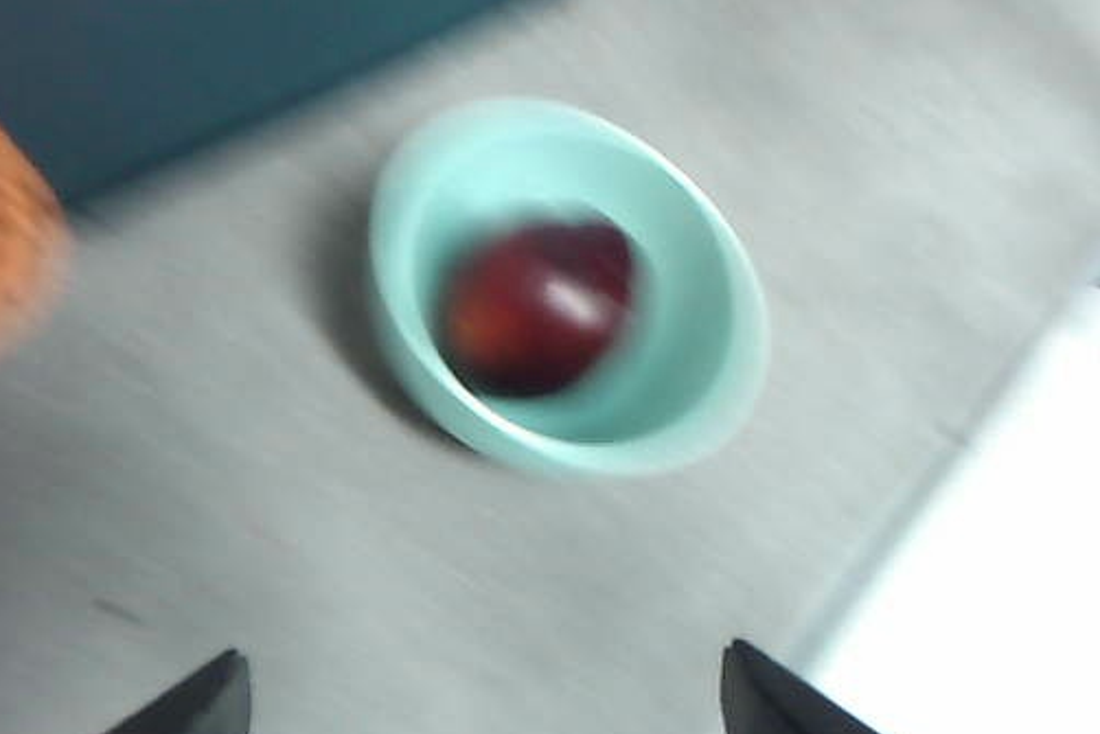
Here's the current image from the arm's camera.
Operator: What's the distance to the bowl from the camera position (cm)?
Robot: approx. 32.2 centimetres
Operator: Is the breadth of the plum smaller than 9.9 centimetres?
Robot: yes
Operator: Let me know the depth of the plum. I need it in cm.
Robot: approx. 30.1 centimetres
